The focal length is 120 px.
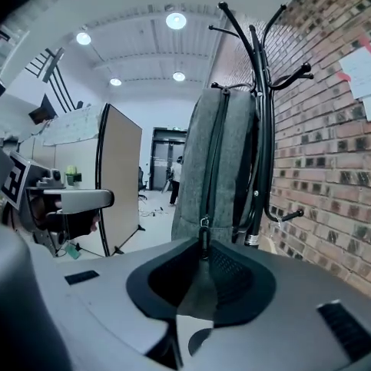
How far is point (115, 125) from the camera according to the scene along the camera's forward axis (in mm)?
1262

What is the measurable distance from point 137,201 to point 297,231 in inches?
85.87

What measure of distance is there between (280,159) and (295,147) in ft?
0.424

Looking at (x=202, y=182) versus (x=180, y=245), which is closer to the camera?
(x=180, y=245)

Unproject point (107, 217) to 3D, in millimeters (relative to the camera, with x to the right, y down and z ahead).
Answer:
(-962, 390, 1305)

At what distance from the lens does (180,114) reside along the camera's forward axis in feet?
16.751

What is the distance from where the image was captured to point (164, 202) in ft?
12.793

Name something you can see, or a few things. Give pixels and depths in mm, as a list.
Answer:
- black coat rack [265, 102]: 194 mm

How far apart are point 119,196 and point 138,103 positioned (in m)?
5.476

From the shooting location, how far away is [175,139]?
17.995ft

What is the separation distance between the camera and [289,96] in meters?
0.420

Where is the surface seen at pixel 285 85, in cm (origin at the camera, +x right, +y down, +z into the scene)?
(20.5, -21.7, 14.0)

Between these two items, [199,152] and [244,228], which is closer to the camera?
[199,152]

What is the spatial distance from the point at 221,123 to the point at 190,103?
6.144 meters

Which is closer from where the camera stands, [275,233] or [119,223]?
[275,233]

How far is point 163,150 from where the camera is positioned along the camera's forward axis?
5.564 m

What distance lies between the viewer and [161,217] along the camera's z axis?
2814 millimetres

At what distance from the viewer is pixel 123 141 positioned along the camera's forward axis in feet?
4.836
